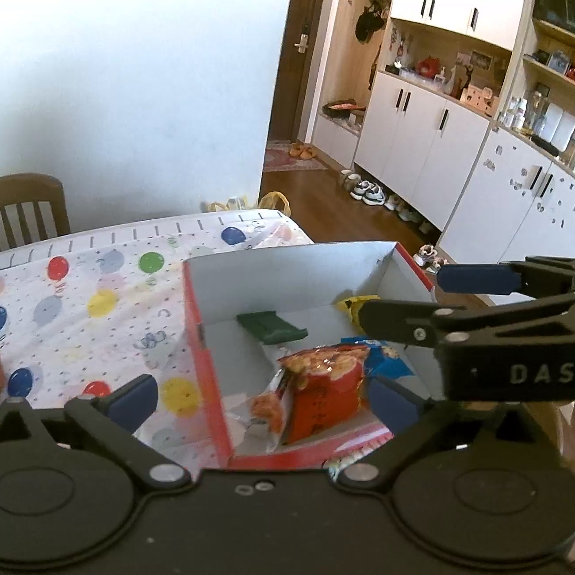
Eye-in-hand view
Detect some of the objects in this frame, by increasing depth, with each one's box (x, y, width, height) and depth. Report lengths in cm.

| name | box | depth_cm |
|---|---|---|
| red snack bag | [279, 345, 90, 98] | 29.3 |
| cardboard box | [184, 242, 257, 226] | 41.4 |
| white cabinet | [439, 129, 112, 134] | 138.6 |
| white cabinet | [410, 101, 79, 129] | 150.6 |
| white cabinet | [380, 84, 66, 117] | 166.7 |
| sneaker | [413, 245, 25, 22] | 177.1 |
| white cabinet | [354, 72, 56, 107] | 196.6 |
| brown door | [268, 0, 54, 141] | 218.9 |
| sneaker | [384, 193, 18, 18] | 221.1 |
| sneaker | [363, 184, 23, 21] | 222.3 |
| sneaker | [350, 180, 23, 20] | 224.9 |
| white cabinet | [312, 115, 46, 53] | 250.9 |
| orange slipper | [299, 146, 19, 14] | 273.6 |
| orange slipper | [289, 143, 16, 14] | 274.5 |

